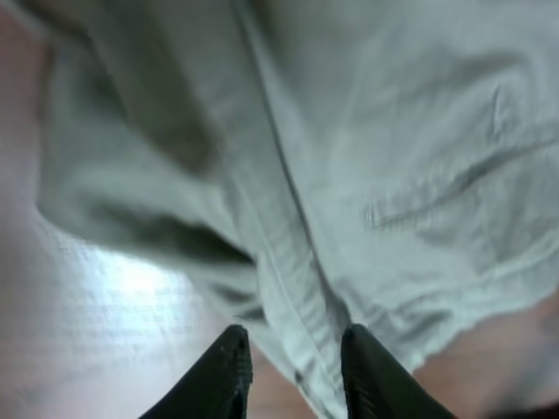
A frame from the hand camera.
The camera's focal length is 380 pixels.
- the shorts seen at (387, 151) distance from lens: 0.176 m
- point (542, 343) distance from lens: 0.385 m
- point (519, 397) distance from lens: 0.438 m
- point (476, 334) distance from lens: 0.321 m
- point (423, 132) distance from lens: 0.177 m
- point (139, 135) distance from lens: 0.142 m
